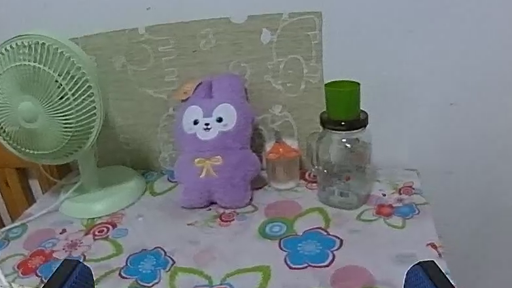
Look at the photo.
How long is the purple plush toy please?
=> Roughly 0.220 meters.
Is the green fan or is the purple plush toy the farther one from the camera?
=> The purple plush toy.
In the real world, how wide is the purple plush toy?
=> Roughly 0.122 meters.
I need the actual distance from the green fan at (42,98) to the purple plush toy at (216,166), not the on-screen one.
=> Roughly 0.287 meters.
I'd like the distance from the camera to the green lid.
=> Roughly 0.544 meters.
